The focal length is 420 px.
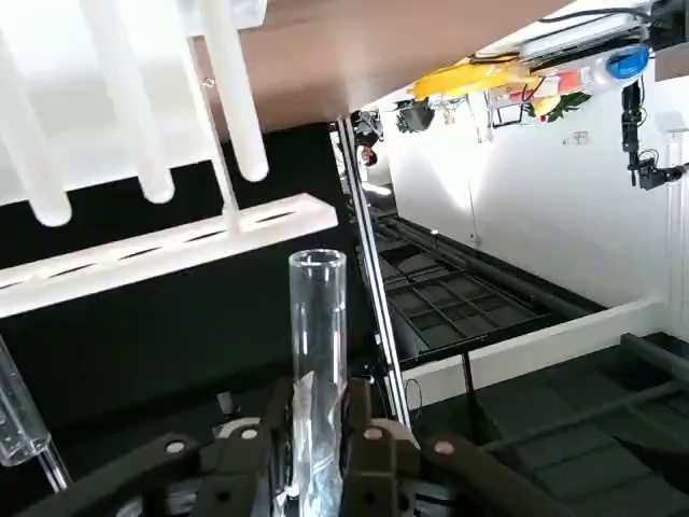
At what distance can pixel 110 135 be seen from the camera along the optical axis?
0.15m

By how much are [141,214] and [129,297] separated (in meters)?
0.26

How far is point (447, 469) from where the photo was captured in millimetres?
95

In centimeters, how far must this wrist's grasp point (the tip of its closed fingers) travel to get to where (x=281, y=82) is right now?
36.4

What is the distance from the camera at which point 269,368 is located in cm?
144.1

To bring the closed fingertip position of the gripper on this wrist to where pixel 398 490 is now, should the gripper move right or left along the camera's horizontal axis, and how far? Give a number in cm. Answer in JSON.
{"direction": "right", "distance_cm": 1.8}

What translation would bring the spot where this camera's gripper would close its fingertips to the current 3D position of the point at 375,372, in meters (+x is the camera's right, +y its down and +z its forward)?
(0.110, 0.330, 1.320)

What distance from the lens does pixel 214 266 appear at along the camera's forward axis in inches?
51.74

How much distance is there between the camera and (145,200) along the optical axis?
1.22 metres

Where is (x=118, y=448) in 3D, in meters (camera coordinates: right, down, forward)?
(-0.761, 0.617, 1.385)

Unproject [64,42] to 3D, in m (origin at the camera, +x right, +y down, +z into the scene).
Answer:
(-0.094, -0.074, 0.137)

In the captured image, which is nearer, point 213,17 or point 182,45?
point 213,17

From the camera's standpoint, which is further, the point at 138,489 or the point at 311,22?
the point at 311,22

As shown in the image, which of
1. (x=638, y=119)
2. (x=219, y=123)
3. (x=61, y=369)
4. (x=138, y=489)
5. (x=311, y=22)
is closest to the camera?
(x=138, y=489)

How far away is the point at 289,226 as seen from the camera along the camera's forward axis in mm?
146

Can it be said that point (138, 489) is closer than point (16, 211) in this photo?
Yes

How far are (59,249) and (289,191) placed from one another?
0.69 m

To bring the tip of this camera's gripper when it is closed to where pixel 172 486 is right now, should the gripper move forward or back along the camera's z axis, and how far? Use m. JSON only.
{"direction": "back", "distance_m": 0.059}

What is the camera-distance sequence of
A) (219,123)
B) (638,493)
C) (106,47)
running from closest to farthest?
(106,47) < (219,123) < (638,493)

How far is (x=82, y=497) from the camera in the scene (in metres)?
0.09

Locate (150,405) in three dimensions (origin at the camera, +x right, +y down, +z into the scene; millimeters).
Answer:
(-654, 470, 1382)

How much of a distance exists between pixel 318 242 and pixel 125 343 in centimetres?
68.9

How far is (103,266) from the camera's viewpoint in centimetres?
16.2

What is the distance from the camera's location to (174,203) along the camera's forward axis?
1243 millimetres

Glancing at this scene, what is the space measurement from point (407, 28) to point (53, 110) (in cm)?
25.5

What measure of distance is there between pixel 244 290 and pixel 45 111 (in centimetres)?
124.0

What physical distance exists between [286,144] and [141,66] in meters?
1.17
